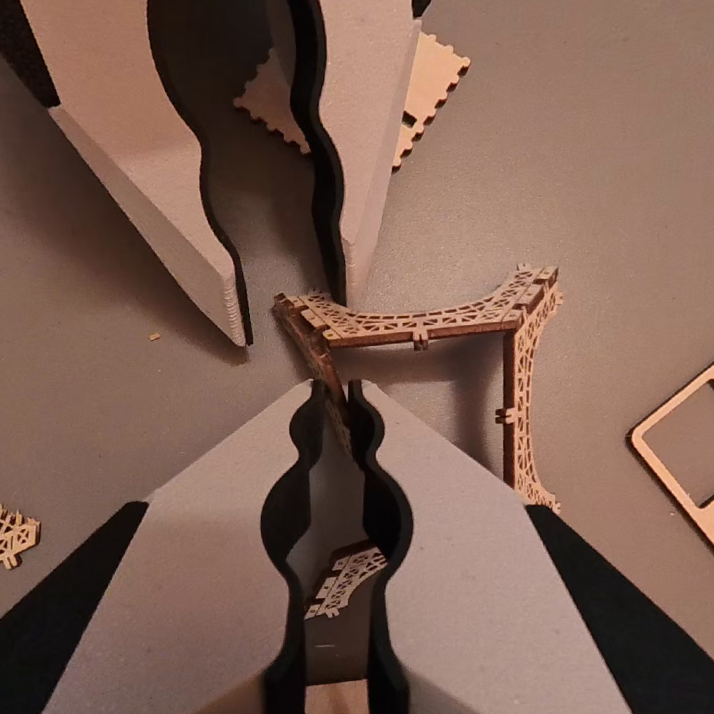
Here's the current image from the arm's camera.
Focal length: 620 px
Q: I wonder if the spot at pixel x=517, y=41 is further away from the camera than the spot at pixel x=324, y=305.
A: yes
Q: How far does the spot at pixel x=511, y=363 lie from the point of view of this shot?
A: 139mm or so.
Q: Camera distance of the spot at pixel x=118, y=212?
A: The depth is 173mm.
